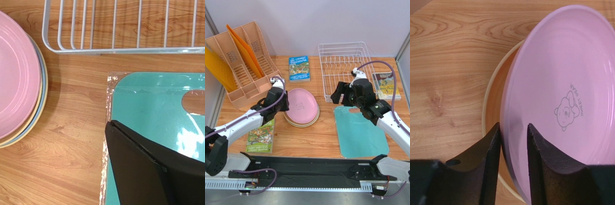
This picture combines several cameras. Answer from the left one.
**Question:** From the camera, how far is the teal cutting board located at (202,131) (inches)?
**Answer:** 12.5 in or so.

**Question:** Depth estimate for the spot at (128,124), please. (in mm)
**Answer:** Somewhere near 334 mm.

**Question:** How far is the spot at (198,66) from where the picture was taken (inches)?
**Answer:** It's roughly 12.6 in from the lens.

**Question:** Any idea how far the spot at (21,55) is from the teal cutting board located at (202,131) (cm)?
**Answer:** ~25.0 cm

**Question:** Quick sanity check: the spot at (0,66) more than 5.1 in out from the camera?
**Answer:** Yep.

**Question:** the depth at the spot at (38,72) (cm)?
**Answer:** I'd say 30.8 cm.

